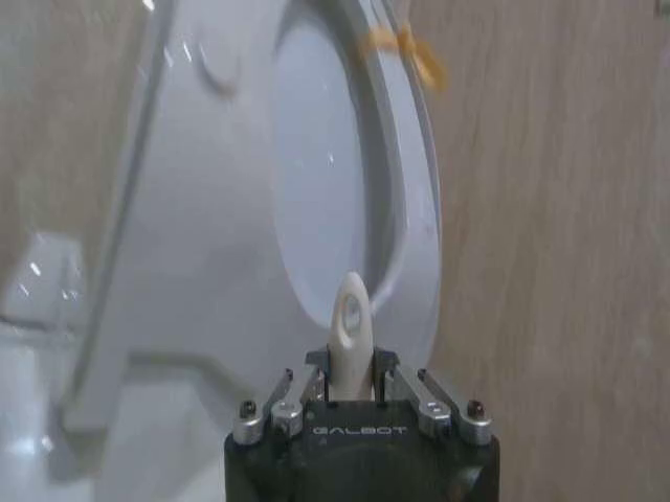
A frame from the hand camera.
<question>How far is the lid at [242, 208] from me, looking through this camera?</question>
<answer>around 244 mm</answer>
<question>How far is the surface at [187, 447] from me, looking through this camera?</question>
<answer>around 266 mm</answer>
<question>How far is the surface at [580, 67] from me, looking through this camera?</question>
<answer>around 652 mm</answer>
<question>How far is the surface at [500, 206] from me, looking through this camera?</question>
<answer>around 705 mm</answer>
<question>How far is the surface at [612, 357] from me, looking through this camera?</question>
<answer>around 543 mm</answer>
<question>How far is the surface at [177, 281] from me, looking through this camera?</question>
<answer>around 220 mm</answer>
<question>Estimate depth: the surface at [61, 185].</question>
<answer>around 422 mm</answer>
